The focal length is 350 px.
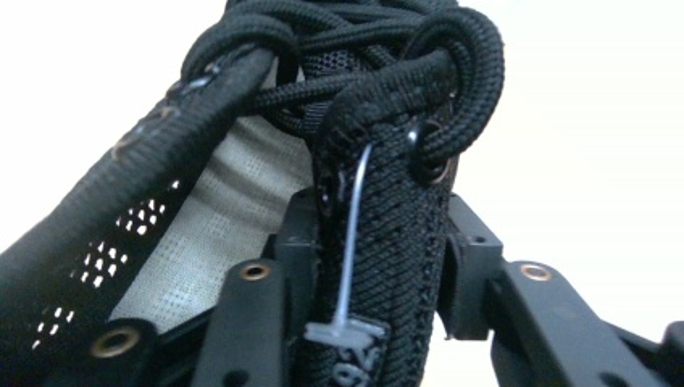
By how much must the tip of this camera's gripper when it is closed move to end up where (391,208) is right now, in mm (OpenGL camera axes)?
(2, 3, 38)

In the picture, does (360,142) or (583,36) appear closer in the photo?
(360,142)

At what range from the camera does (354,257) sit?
7.6cm

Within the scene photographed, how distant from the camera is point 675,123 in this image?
18.1 centimetres

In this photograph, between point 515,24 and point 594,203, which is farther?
point 515,24

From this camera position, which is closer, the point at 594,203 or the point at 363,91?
the point at 363,91

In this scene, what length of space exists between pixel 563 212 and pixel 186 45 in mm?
205

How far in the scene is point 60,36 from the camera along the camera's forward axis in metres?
0.185

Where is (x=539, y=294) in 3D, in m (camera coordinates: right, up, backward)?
(0.039, -0.020, -0.068)

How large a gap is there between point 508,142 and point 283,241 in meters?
0.136

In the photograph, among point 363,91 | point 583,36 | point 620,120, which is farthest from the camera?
point 583,36

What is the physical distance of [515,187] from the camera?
162 millimetres

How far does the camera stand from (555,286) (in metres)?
0.071

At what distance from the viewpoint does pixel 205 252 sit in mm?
116

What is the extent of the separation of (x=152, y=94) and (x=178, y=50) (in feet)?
0.097

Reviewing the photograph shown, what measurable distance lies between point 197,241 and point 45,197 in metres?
0.084

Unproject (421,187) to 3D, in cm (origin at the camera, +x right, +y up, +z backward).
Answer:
(1.7, 0.1, -7.6)

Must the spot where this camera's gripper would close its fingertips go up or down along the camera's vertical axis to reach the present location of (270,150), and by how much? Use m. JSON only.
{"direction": "up", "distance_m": 0.022}

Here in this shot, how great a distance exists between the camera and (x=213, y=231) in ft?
0.391

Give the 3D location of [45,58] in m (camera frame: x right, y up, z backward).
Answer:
(-0.151, 0.069, -0.178)

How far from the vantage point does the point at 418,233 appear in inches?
2.98

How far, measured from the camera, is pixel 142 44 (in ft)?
0.609

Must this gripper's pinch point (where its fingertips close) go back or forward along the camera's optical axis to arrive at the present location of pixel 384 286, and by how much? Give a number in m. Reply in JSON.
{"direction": "back", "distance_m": 0.037}

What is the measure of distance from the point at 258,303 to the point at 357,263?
0.073 ft

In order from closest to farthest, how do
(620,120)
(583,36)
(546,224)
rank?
1. (546,224)
2. (620,120)
3. (583,36)

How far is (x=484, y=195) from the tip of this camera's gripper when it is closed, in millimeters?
73

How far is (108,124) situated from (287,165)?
102 mm
